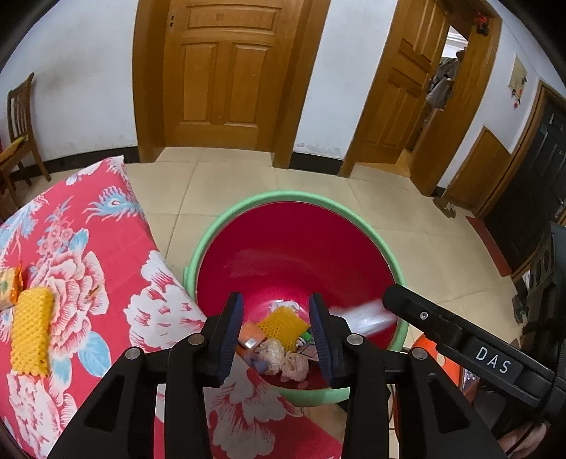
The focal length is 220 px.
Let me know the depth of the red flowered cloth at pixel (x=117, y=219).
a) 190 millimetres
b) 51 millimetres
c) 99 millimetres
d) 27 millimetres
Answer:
a) 190 millimetres
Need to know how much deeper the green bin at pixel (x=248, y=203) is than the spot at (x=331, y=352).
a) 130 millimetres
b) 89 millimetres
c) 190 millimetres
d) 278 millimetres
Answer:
c) 190 millimetres
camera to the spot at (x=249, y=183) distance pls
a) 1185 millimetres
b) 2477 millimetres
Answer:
a) 1185 millimetres
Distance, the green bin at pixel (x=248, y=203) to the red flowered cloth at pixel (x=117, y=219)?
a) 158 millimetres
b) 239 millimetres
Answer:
a) 158 millimetres
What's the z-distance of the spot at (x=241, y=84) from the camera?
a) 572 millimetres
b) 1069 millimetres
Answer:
b) 1069 millimetres
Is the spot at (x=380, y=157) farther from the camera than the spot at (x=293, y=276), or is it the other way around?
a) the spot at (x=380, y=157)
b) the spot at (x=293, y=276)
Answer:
a) the spot at (x=380, y=157)
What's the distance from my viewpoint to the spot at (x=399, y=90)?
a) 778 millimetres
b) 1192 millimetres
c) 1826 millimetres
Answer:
b) 1192 millimetres
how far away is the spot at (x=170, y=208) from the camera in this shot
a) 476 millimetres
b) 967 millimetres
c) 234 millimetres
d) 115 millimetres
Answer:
b) 967 millimetres
